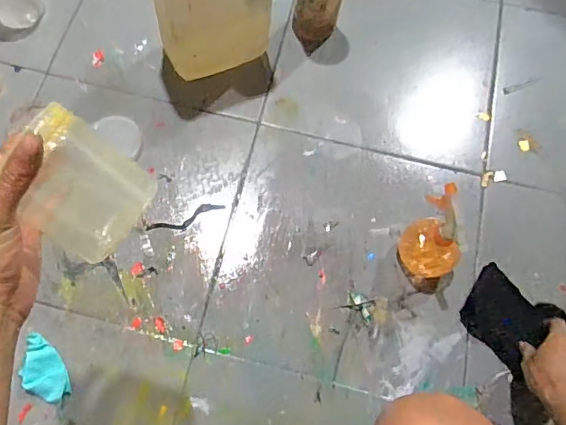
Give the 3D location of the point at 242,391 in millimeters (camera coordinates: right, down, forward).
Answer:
(-61, 264, 702)

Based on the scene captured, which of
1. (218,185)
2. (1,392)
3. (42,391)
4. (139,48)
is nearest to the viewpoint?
(1,392)

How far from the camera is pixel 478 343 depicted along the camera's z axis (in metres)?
0.77

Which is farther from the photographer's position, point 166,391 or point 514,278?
point 514,278

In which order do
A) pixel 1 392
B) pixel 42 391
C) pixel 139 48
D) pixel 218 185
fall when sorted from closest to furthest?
pixel 1 392 → pixel 42 391 → pixel 218 185 → pixel 139 48

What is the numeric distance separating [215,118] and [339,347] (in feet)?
1.48

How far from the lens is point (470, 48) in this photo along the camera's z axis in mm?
974

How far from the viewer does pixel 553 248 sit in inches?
33.05

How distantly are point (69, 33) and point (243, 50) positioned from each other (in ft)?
1.14

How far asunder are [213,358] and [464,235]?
445 mm

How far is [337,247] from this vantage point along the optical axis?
79.7 cm

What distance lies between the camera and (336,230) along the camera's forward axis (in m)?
0.81

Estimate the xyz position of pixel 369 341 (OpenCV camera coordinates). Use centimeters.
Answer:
(12.9, 19.8, 74.8)

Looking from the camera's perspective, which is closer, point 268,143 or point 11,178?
point 11,178

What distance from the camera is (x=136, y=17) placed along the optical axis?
0.93 m

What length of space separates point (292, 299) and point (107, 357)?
294 mm

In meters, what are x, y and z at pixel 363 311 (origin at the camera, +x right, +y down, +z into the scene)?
(0.123, 0.154, 0.762)

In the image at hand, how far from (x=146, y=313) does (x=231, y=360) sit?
0.15 m

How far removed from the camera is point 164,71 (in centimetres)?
87.7

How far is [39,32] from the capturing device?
0.92 metres

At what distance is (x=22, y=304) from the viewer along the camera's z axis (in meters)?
0.33

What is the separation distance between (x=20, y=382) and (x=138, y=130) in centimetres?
43.8

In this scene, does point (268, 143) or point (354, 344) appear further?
point (268, 143)
